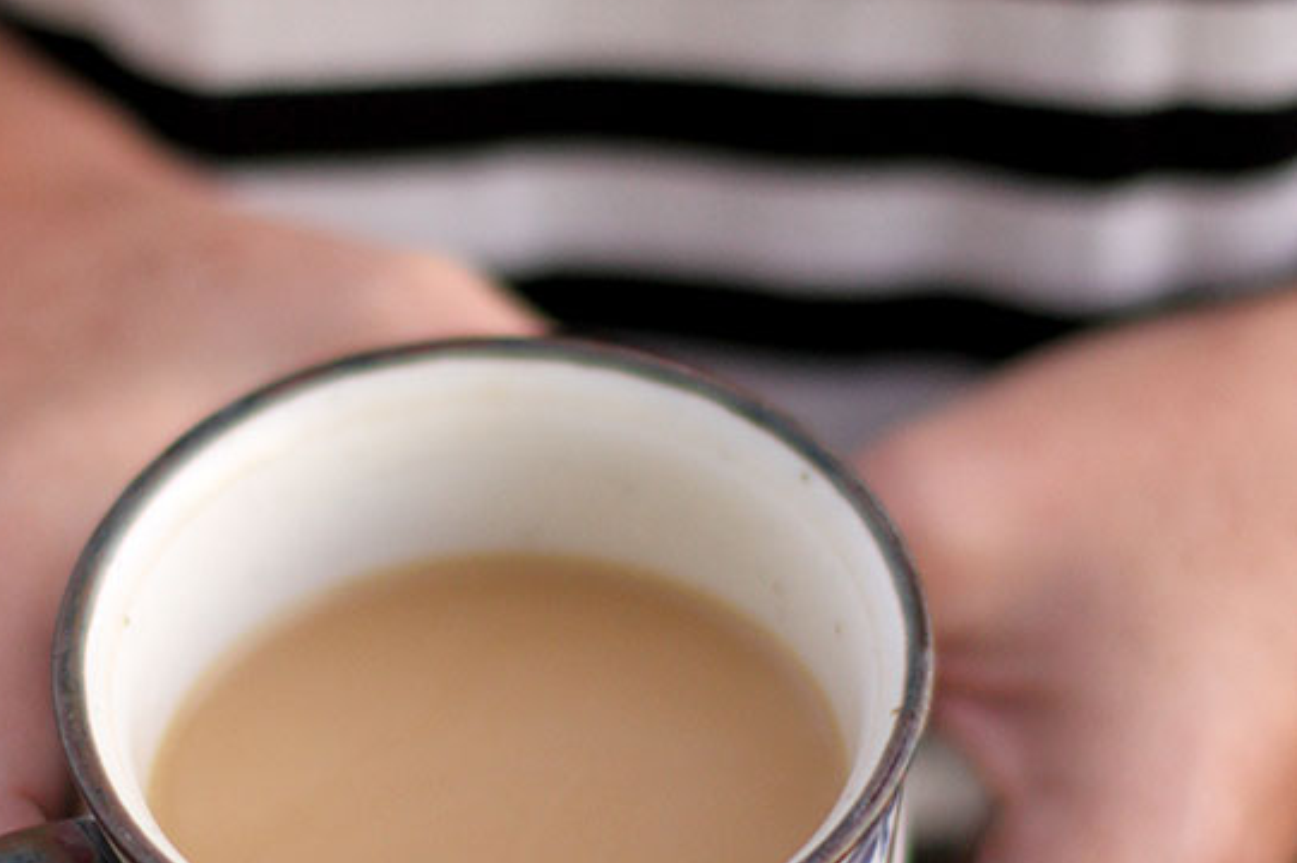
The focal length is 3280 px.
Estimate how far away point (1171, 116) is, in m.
0.403
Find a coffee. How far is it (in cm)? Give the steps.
Position in the image: (499, 761)
Edges: (149, 780), (840, 741)
Size in pixels = √((840 - 149)² + (780 - 741)²) = 692 px
Actual size ≈ 7.5 cm
Distance from the camera = focal length × actual size / size in pixels = 3280 × 7.5 / 692 = 35.5 cm
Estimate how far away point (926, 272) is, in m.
0.426
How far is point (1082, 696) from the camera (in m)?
0.364
